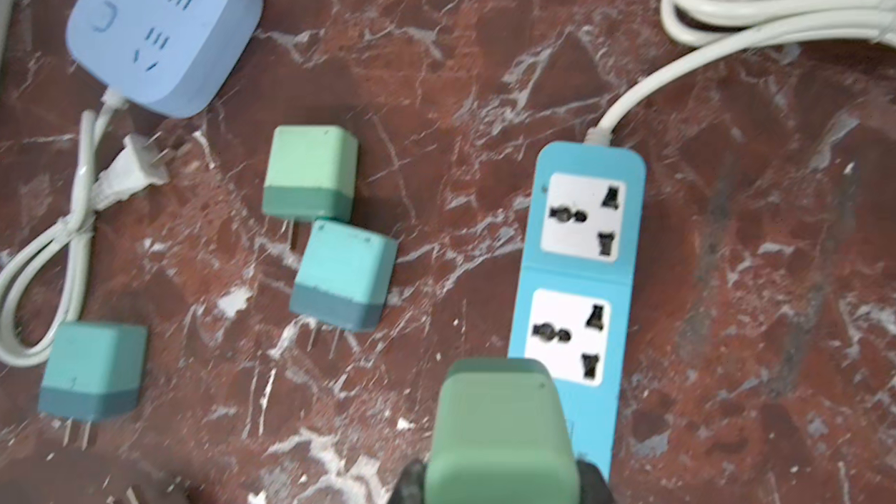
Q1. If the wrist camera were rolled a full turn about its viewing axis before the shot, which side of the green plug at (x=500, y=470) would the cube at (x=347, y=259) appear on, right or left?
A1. left

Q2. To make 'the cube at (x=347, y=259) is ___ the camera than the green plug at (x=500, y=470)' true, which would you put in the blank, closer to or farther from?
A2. farther from

